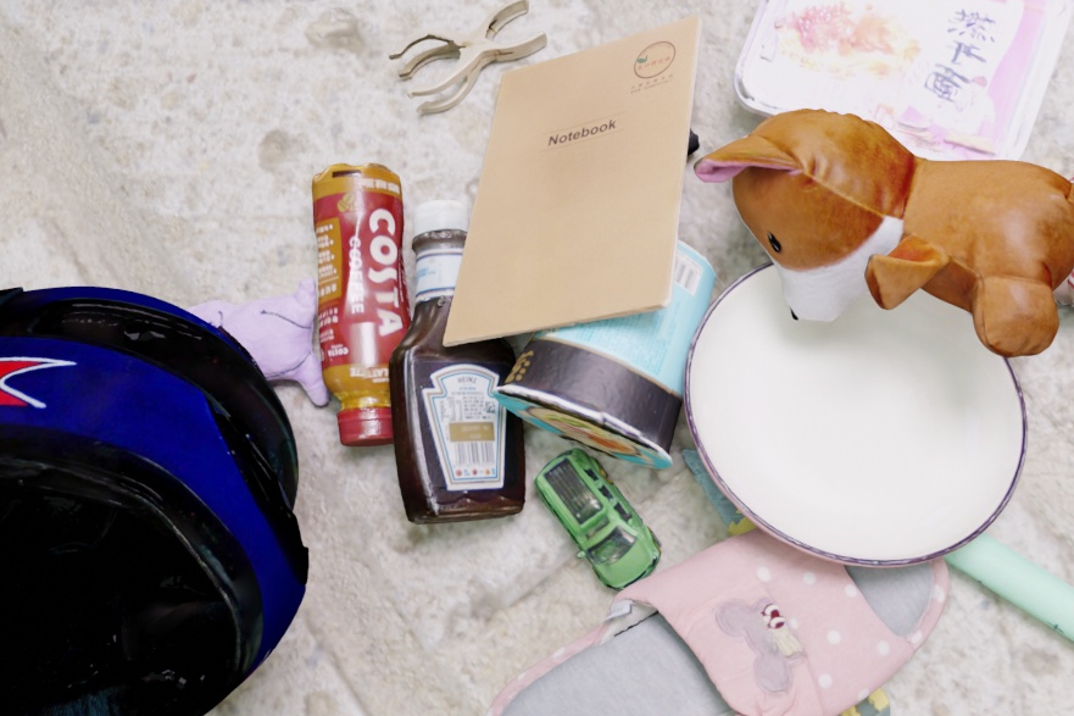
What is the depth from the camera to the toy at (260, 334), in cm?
72.6
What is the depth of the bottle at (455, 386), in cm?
68.2
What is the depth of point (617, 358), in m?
0.60
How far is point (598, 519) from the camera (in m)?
0.65
